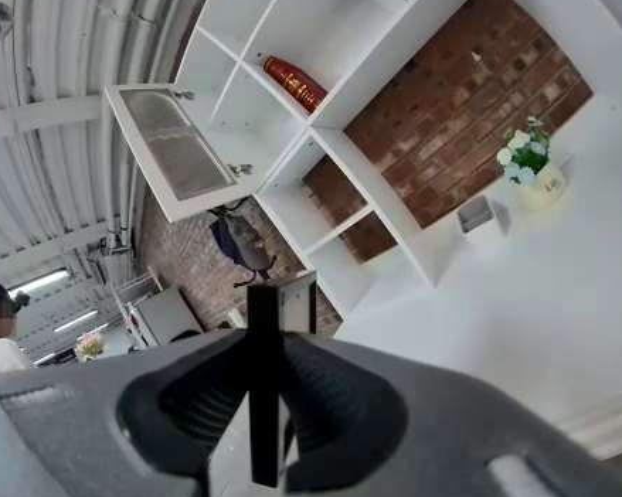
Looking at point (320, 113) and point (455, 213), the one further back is point (455, 213).
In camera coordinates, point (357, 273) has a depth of 83.1 cm.
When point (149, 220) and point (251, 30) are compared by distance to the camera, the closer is point (251, 30).
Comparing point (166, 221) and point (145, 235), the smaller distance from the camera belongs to point (166, 221).
